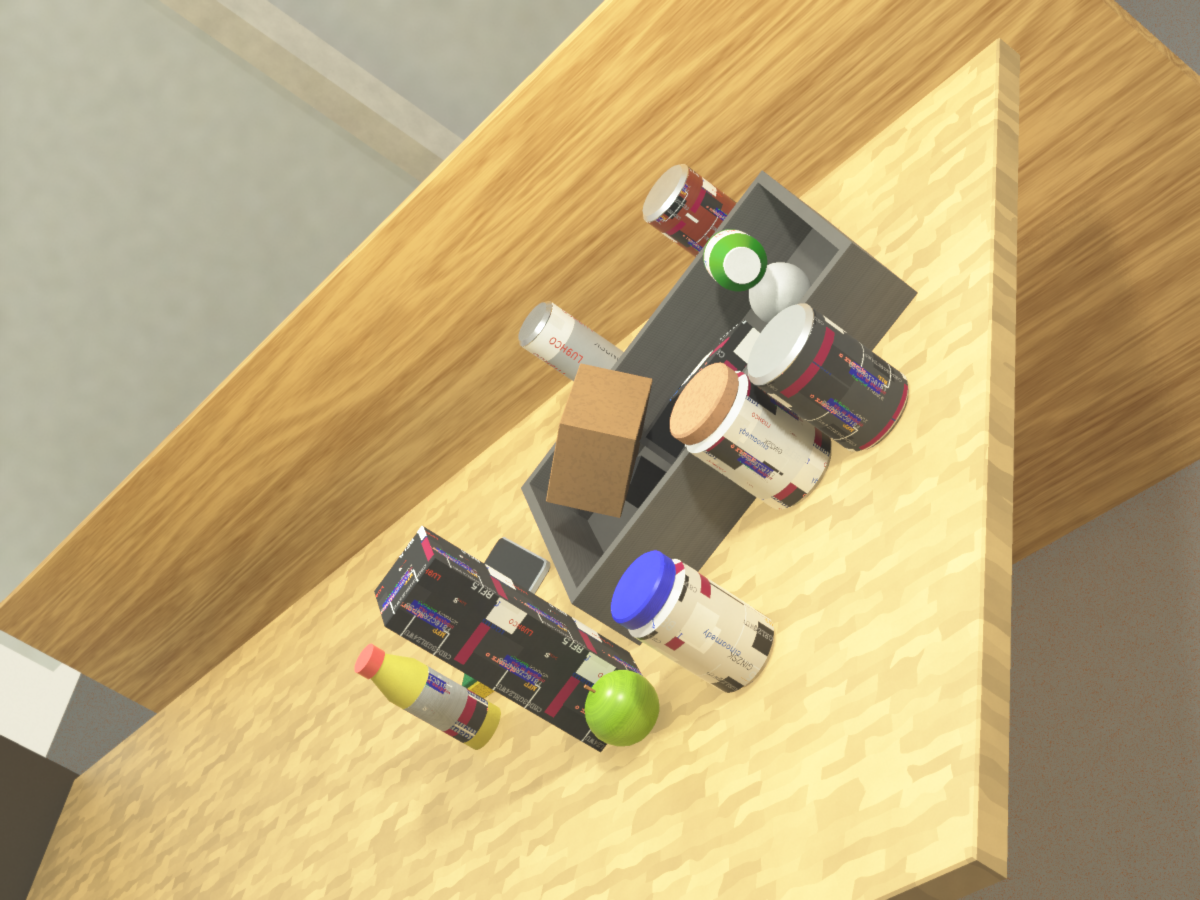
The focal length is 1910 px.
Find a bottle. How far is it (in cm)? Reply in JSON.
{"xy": [430, 696], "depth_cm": 175.5}
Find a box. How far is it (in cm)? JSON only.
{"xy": [497, 632], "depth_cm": 153.4}
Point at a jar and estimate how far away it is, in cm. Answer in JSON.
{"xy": [693, 621], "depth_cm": 141.9}
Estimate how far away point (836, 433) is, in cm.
149.0
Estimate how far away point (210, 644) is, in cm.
292.0
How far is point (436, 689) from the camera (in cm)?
175.9
